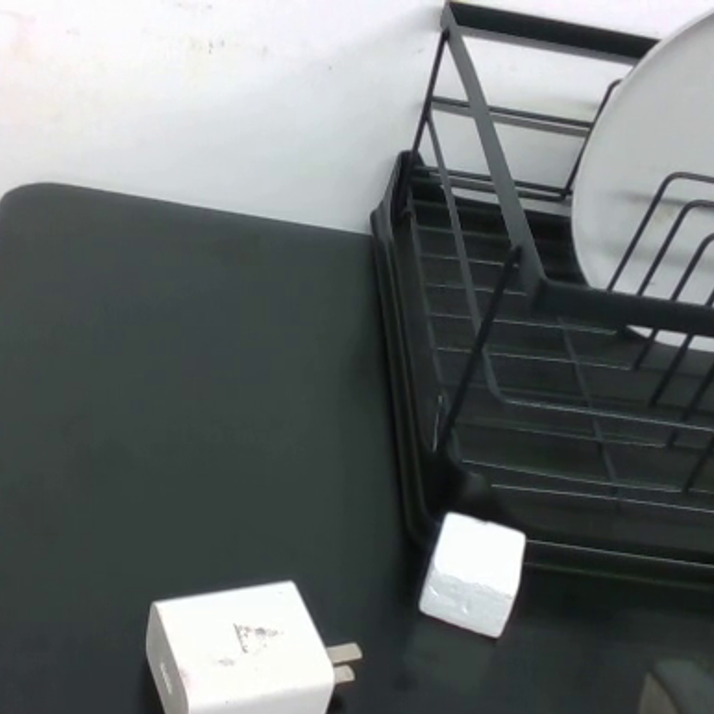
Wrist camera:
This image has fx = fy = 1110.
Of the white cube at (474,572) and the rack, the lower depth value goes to the white cube.
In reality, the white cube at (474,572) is 33 millimeters wide.
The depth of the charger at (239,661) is 379 millimeters.
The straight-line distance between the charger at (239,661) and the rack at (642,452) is 249 millimeters.
